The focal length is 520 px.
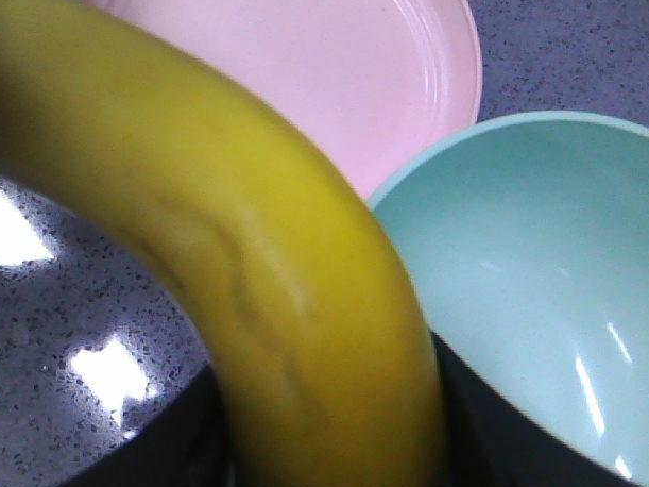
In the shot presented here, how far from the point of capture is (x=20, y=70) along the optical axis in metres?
0.08

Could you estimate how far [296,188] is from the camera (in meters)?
0.07

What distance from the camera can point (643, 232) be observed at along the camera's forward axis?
0.22m

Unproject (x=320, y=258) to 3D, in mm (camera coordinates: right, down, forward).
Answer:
(-1, 2, 74)

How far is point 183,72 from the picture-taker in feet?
0.26

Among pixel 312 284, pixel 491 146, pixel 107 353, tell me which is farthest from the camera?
pixel 107 353

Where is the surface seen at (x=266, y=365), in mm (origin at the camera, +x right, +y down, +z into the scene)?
(-8, 17, 74)

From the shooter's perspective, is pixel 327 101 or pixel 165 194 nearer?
pixel 165 194

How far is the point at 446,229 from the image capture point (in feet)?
0.74

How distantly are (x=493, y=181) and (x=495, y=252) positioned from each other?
0.04 m

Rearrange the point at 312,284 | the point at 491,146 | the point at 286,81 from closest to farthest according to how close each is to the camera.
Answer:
the point at 312,284, the point at 491,146, the point at 286,81

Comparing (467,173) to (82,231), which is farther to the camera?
(82,231)

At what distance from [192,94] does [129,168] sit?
0.048ft

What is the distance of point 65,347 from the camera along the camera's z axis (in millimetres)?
223

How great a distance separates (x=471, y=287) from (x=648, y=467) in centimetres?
10.7

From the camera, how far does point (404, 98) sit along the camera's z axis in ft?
0.89

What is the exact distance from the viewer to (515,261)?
0.24 meters

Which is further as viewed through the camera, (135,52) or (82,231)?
(82,231)

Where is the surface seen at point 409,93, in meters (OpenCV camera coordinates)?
(0.044, -0.079, 0.273)

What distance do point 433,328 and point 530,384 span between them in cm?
5.6

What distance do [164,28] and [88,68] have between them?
19.9 centimetres

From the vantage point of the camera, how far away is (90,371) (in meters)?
0.22

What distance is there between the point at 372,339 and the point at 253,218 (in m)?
0.02
